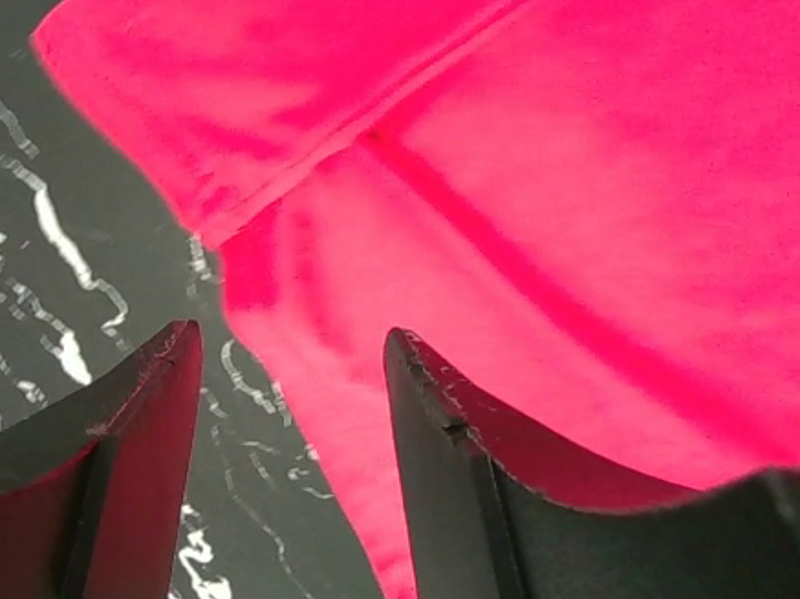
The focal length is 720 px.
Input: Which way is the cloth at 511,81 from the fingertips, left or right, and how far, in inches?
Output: right by 2.7in
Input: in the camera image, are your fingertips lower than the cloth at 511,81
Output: yes
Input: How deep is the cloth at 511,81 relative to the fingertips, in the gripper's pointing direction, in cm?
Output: roughly 10.8cm
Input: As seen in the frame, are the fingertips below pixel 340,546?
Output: no
